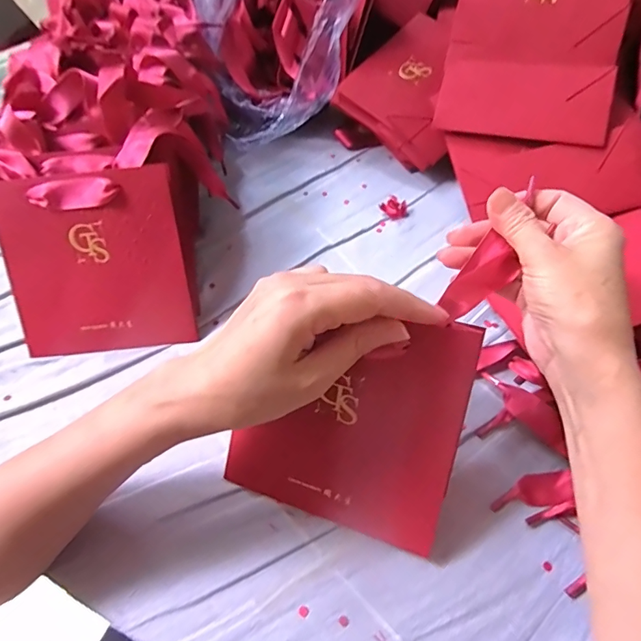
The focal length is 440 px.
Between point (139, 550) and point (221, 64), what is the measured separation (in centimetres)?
48.7

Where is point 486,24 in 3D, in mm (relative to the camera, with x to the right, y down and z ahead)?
(151, -269, 400)

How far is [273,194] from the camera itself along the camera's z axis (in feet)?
1.540

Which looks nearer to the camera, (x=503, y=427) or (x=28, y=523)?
(x=28, y=523)

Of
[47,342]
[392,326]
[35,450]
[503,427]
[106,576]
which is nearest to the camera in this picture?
[392,326]

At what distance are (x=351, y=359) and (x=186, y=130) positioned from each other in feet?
0.890

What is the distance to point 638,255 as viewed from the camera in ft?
1.082

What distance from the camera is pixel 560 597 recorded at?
25.4 cm

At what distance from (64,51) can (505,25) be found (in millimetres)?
398

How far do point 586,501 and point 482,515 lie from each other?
73 millimetres

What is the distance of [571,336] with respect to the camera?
22.0 cm

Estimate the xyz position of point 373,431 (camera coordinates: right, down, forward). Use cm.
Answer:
(3.0, 6.4, 25.3)

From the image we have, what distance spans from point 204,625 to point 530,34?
517 millimetres

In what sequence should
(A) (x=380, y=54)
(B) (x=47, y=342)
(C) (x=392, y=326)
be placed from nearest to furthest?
(C) (x=392, y=326) < (B) (x=47, y=342) < (A) (x=380, y=54)

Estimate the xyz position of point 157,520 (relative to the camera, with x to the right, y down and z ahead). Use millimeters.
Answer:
(-106, 130, 286)

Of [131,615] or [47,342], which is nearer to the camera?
[131,615]

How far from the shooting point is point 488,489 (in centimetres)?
28.9

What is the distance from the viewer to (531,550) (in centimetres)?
26.8

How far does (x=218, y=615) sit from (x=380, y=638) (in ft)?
0.310

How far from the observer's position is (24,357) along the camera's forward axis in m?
0.364

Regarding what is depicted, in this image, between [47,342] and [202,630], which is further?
[47,342]

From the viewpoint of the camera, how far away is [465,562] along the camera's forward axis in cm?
26.6

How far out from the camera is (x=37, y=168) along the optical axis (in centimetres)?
34.0
